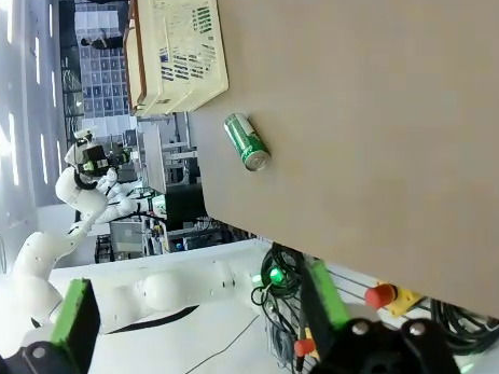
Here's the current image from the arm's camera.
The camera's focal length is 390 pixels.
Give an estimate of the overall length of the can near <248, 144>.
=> 130 millimeters
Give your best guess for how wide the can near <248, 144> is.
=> 53 millimeters
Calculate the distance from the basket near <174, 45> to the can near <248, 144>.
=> 313 millimeters
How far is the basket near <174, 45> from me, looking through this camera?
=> 879 millimeters
